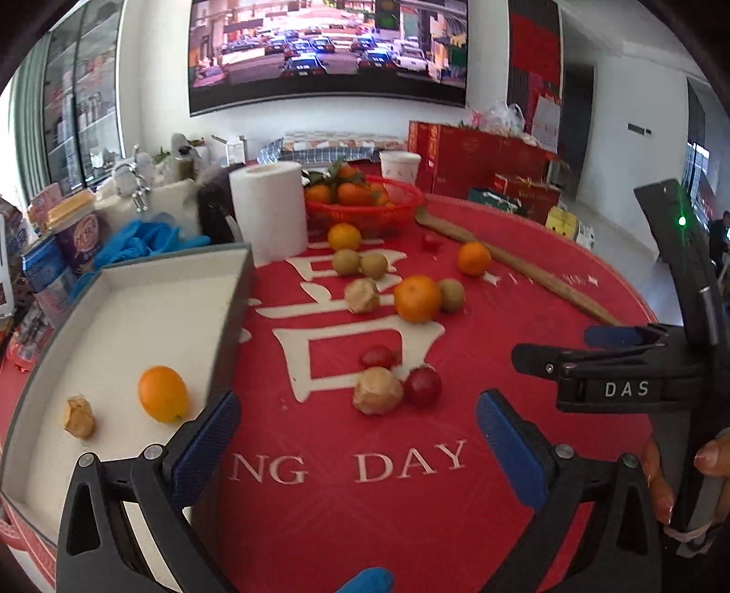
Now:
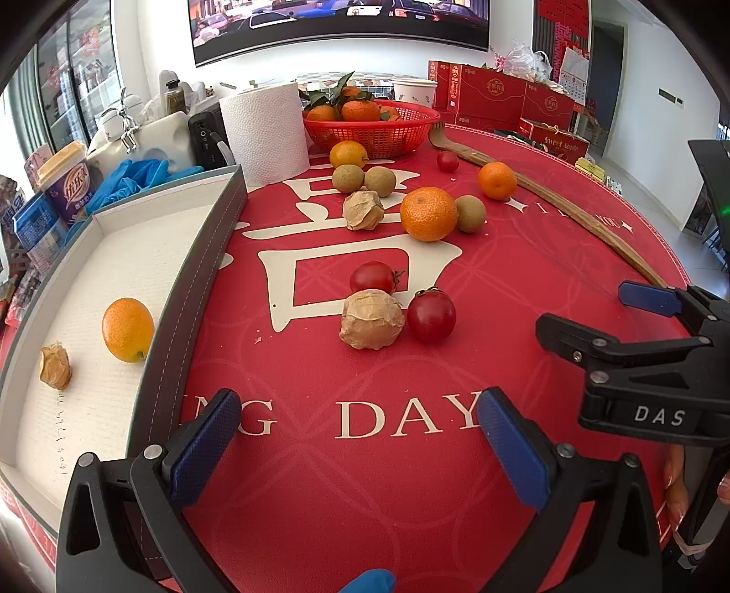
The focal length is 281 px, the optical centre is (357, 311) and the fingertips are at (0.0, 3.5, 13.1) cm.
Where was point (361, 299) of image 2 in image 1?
[371, 377]
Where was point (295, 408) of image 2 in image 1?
[321, 461]
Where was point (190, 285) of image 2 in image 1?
[218, 358]
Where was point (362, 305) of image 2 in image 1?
[372, 382]
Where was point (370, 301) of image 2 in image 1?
[378, 379]
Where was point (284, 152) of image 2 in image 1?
[287, 232]
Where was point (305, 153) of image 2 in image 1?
[305, 232]
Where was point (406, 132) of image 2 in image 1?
[394, 214]
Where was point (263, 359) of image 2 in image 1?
[289, 423]
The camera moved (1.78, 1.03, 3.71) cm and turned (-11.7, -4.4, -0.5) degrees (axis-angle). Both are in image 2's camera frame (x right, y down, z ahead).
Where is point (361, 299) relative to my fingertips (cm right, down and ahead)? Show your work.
In image 1: (371, 377)
Lens distortion: small
Corrected for the turn = (371, 377) rotated by (11.7, 4.4, 0.5) degrees = (392, 319)
Parallax in x = 392 - 361 = 31 px
Pixels from centre = 392 - 357 = 35 px
Depth = (focal length · move right - pixels from centre · move ahead) / parallax = (281 · 1.78 - 35 · 3.71) / 31 = (500.18 - 129.85) / 31 = 370.33 / 31 = 11.9 cm
Right of the camera = (x - centre x) · depth / focal length = (361 - 357) · 11.9 / 281 = 0.2 cm
Down from the camera = (y - centre y) · depth / focal length = (299 - 311) · 11.9 / 281 = -0.5 cm
Offset = (right, down, depth) - fingertips = (0.2, -0.5, 11.9) - (0.0, 3.5, 13.1) = (0.2, -4.0, -1.2) cm
Between the fingers? no
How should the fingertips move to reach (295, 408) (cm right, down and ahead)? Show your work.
In image 1: (321, 461)
Lens distortion: large, but it mostly cancels out here
Corrected for the turn = (321, 461) rotated by (11.7, 4.4, 0.5) degrees = (344, 393)
Parallax in x = 344 - 295 = 49 px
Pixels from centre = 344 - 357 = -13 px
Depth = (focal length · move right - pixels from centre · move ahead) / parallax = (281 · 1.78 - (-13) · 3.71) / 49 = (500.18 - (-48.23)) / 49 = 548.41 / 49 = 11.2 cm
Right of the camera ≈ -2.7 cm
Down from the camera ≈ 4.1 cm
Offset = (right, down, depth) - fingertips = (-2.7, 4.1, 11.2) - (0.0, 3.5, 13.1) = (-2.7, 0.6, -1.9) cm
Between the fingers? maybe
